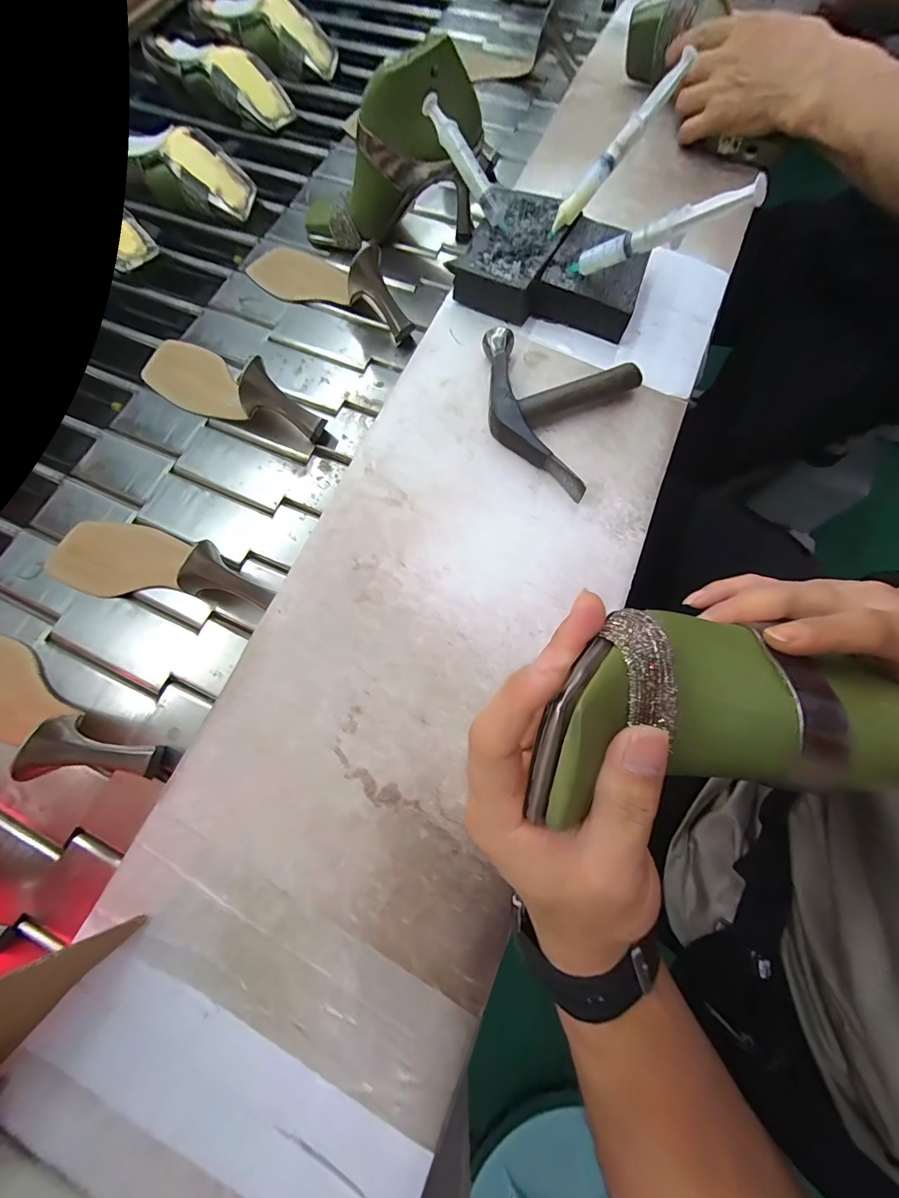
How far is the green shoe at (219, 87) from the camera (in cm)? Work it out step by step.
Opposite edges: (141, 48), (293, 105)
True span parallel to the image plane ≈ 23.0 cm
Apparent span = √((293 - 141)² + (105 - 48)²) = 162 px
Focal length ≈ 420 px
Distance = focal length × true span / apparent span = 420 × 23.0 / 162 = 59.6 cm
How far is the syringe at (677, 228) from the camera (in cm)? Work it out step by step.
Opposite edges: (570, 272), (768, 185)
True span parallel to the image plane ≈ 16.6 cm
Apparent span = √((768 - 570)² + (272 - 185)²) = 216 px
Distance = focal length × true span / apparent span = 420 × 16.6 / 216 = 32.3 cm
